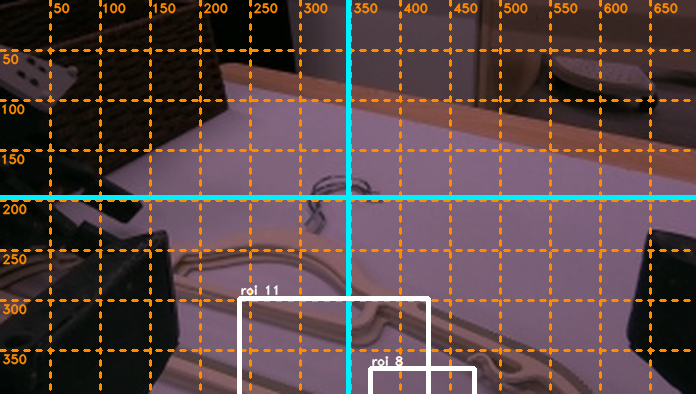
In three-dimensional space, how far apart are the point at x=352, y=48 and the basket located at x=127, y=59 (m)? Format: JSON {"value_m": 1.311}
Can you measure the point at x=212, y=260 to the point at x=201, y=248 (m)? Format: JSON {"value_m": 0.012}
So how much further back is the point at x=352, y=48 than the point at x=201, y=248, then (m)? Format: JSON {"value_m": 1.343}
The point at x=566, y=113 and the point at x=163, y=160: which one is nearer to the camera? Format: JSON {"value": "point at x=163, y=160"}
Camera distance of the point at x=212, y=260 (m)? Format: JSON {"value_m": 0.356}
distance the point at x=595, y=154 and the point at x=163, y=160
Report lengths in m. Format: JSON {"value_m": 0.417}
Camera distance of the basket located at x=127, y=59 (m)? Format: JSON {"value_m": 0.466}
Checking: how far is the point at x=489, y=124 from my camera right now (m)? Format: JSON {"value_m": 0.525}
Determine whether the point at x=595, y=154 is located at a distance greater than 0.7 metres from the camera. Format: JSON {"value": false}
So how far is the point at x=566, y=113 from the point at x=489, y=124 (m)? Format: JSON {"value_m": 1.405}
